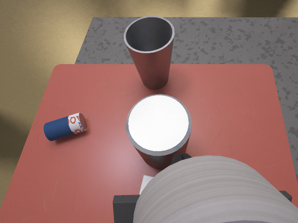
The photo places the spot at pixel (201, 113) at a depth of 32.2cm.
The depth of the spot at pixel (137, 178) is 28.8cm.
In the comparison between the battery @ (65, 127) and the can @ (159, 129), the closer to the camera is the can.
